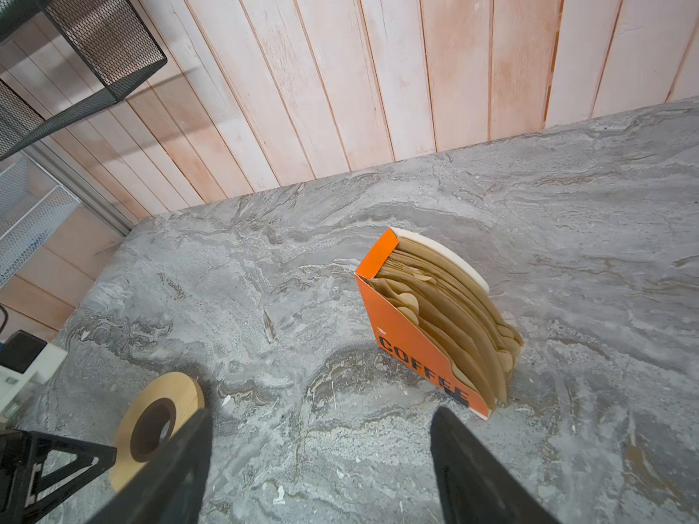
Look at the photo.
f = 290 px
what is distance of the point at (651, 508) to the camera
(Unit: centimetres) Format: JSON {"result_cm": 20.7}
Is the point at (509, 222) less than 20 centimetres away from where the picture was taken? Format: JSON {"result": false}
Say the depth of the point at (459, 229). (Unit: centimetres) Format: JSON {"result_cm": 37.7}
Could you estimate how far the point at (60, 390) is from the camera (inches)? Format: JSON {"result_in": 17.3}
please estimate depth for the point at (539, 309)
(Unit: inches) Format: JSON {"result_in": 11.6}
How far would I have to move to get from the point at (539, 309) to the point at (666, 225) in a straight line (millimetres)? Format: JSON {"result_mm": 141}
